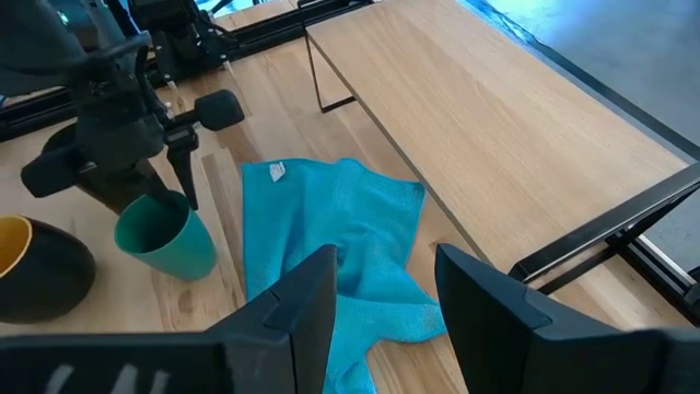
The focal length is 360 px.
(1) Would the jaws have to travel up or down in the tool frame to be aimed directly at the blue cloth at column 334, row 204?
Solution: down
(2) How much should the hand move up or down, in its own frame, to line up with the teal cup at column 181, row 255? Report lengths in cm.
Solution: 13.3 cm down
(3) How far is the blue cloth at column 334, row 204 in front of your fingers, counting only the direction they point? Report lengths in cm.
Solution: ~33.3 cm
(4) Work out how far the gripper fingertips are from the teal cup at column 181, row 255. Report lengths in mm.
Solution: ~335 mm
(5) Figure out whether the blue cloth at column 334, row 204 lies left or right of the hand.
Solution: left
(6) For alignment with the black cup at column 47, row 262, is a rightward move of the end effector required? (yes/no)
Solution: no
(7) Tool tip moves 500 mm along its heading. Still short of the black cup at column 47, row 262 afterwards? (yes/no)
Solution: no
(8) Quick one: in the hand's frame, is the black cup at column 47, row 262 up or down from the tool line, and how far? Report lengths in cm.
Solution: 13.6 cm down
